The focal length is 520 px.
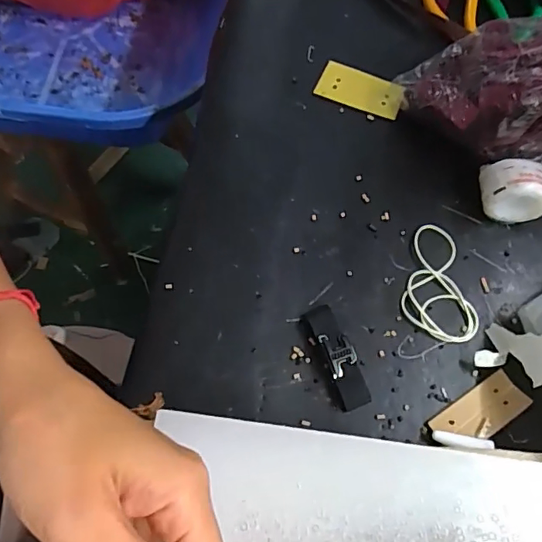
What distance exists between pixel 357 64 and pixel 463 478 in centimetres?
31.6

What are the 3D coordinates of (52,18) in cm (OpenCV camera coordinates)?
(-31.9, -37.1, 78.0)

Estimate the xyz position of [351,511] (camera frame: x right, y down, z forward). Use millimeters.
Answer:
(39, 117, 252)

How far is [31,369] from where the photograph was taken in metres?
0.209

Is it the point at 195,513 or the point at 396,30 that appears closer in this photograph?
the point at 195,513

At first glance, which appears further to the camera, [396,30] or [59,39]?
[59,39]

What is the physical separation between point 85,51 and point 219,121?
48.1 centimetres

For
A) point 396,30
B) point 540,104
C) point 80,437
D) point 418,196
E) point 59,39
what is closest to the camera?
point 80,437

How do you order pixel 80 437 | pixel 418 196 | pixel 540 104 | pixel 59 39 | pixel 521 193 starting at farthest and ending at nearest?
pixel 59 39
pixel 418 196
pixel 521 193
pixel 540 104
pixel 80 437

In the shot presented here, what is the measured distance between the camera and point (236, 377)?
0.319 metres

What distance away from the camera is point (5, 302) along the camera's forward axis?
23.8 centimetres

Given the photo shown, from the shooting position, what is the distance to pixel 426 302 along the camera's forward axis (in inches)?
13.47

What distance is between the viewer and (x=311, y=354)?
327 millimetres

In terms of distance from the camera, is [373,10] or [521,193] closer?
[521,193]

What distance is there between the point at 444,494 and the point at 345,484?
0.050m

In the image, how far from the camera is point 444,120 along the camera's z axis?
1.171 ft

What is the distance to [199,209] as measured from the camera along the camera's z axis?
355 millimetres

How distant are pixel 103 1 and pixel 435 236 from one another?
0.651 meters

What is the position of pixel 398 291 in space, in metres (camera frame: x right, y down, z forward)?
(0.086, 0.014, 0.345)

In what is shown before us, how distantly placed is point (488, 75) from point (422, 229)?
0.108m

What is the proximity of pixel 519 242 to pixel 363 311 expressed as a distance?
129 mm

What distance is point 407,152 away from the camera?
0.384 meters

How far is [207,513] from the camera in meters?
0.193
